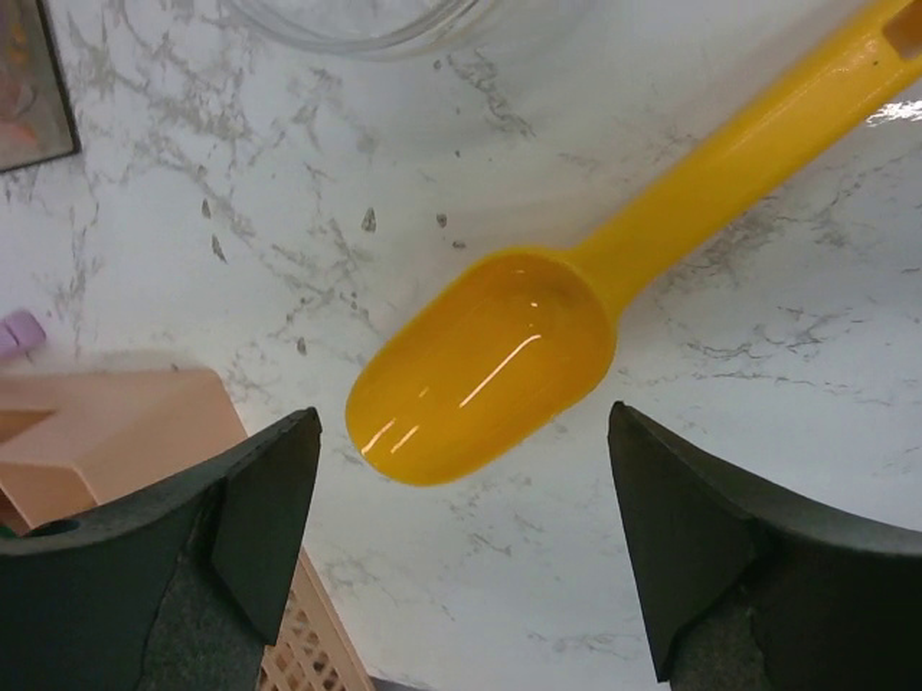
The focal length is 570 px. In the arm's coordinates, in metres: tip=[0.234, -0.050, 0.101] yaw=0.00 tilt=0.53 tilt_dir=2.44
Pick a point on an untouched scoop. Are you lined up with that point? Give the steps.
Untouched scoop: pixel (513, 344)
Where the gripper would land: (546, 302)
Gap right in the picture: about -0.010 m
Gap up in the picture: about -0.016 m
Picture right, in the arm's axes = (cos(yaw), sin(yaw)) = (cos(0.00), sin(0.00)) = (1.000, 0.000)
Picture up, in the arm's axes = (-sin(yaw), cos(yaw)) = (0.000, 1.000)
Move = gap right * picture right + gap up * picture up = -0.010 * (1.000, 0.000) + (-0.016) * (0.000, 1.000) = (-0.010, -0.016) m
Target = tip + move = (0.234, -0.050) + (-0.010, -0.016) = (0.224, -0.066) m
Length of the move = sqrt((-0.010)^2 + (-0.016)^2) = 0.019 m
Lined up (within 0.02 m)? 0.019 < 0.02, so yes
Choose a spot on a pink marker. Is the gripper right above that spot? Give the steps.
Pink marker: pixel (20, 330)
Where the gripper would land: (546, 302)
Gap right in the picture: about -0.347 m
Gap up in the picture: about -0.084 m
Picture right, in the arm's axes = (cos(yaw), sin(yaw)) = (cos(0.00), sin(0.00)) = (1.000, 0.000)
Picture up, in the arm's axes = (-sin(yaw), cos(yaw)) = (0.000, 1.000)
Move = gap right * picture right + gap up * picture up = -0.347 * (1.000, 0.000) + (-0.084) * (0.000, 1.000) = (-0.347, -0.084) m
Target = tip + move = (0.234, -0.050) + (-0.347, -0.084) = (-0.113, -0.134) m
Length of the move = sqrt((-0.347)^2 + (-0.084)^2) = 0.357 m
Lined up (within 0.02 m)? 0.357 >= 0.02, so no
